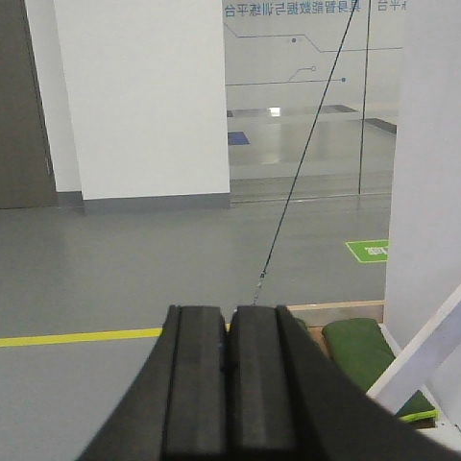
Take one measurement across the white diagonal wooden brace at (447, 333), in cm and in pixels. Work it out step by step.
Actual size: about 8.4 cm
Opposite edges: (430, 318), (459, 343)
Size in pixels = sqrt((459 - 430)^2 + (343 - 318)^2) = 38 px
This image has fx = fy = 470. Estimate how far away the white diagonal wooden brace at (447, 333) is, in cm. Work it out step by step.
Depth = focal length * actual size / size in pixels = 470 * 8.4 / 38 = 103.9 cm
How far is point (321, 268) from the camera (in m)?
2.306
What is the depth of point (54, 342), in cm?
180.1
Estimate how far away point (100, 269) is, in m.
2.381
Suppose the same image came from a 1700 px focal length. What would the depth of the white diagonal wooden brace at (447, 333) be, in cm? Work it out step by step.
Depth = focal length * actual size / size in pixels = 1700 * 8.4 / 38 = 375.8 cm
